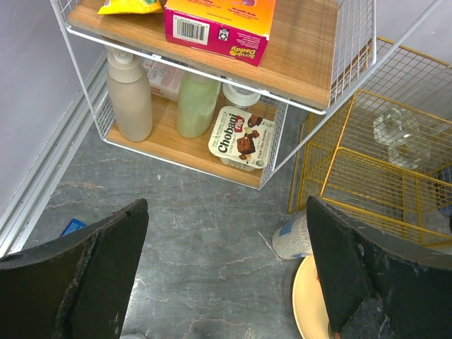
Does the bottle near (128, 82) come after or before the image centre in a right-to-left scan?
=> After
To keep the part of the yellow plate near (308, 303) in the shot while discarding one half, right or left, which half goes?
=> Left
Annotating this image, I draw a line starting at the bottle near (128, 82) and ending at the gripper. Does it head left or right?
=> Right
